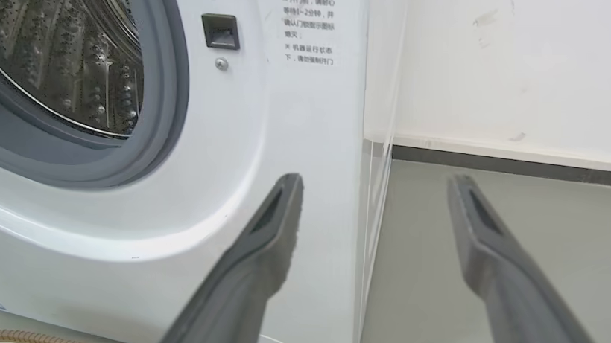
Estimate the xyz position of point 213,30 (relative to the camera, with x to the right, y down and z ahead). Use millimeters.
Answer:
(-61, -95, 257)

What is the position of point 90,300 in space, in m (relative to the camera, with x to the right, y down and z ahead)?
(-0.269, 0.164, 0.511)

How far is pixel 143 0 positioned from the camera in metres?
0.26

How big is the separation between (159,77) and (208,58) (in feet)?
0.14

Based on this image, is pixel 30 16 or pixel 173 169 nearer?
pixel 173 169

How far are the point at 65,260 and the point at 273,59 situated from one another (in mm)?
380

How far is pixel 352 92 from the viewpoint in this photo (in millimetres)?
230

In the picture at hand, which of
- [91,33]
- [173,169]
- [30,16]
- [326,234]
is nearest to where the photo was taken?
[326,234]

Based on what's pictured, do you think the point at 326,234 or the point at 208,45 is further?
the point at 326,234

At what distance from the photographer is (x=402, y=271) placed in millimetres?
671

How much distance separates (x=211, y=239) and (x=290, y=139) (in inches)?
5.71

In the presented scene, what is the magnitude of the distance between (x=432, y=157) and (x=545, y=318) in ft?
3.01

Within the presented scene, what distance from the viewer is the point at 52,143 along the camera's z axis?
43.9 centimetres

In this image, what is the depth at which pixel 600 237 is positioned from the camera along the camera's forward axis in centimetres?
67.4

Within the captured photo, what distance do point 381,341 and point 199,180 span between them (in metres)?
0.40

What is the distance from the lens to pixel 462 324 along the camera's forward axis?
56.9 centimetres

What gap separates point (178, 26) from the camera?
0.27 m

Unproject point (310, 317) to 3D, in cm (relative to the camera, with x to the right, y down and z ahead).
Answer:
(0.6, 15.6, 40.0)

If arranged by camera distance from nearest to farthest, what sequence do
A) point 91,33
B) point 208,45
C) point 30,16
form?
1. point 208,45
2. point 30,16
3. point 91,33

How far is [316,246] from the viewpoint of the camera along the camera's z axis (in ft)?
1.07

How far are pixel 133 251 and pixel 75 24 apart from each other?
487mm

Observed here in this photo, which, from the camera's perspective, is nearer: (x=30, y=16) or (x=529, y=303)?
(x=529, y=303)

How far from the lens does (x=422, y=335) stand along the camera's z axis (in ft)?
1.86
